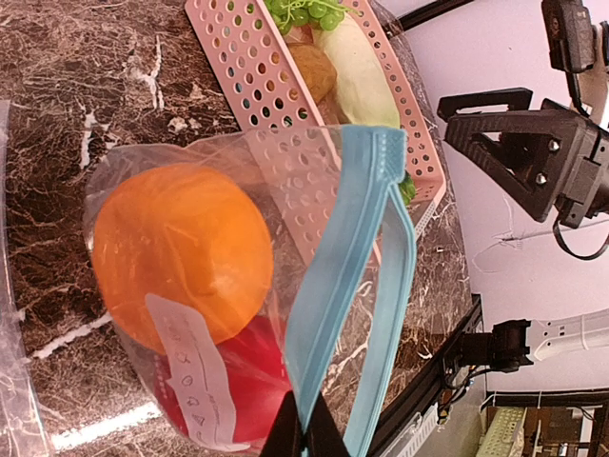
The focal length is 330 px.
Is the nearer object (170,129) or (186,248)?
(186,248)

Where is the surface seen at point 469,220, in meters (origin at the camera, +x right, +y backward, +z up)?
(0.415, -0.708, 0.022)

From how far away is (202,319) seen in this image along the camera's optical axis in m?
0.110

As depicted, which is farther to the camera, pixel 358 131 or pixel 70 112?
pixel 70 112

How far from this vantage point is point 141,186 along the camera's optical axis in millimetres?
113

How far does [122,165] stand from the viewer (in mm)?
188

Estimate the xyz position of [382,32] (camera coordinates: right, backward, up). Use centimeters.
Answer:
(10.1, -32.8, 23.1)

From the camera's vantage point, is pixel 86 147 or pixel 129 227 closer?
pixel 129 227

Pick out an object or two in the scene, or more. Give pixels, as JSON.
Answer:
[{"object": "zip-top bag", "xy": [314, 162]}]

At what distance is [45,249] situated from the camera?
14.8 cm

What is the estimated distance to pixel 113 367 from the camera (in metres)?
0.164

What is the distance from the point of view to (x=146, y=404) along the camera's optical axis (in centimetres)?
17.2

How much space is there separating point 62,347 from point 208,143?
17.3 cm

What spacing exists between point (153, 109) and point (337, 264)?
0.647 feet

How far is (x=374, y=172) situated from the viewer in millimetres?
76

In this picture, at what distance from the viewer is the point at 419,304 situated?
0.447 metres

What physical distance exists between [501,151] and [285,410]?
7.47 inches

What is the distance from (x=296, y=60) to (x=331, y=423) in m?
0.257
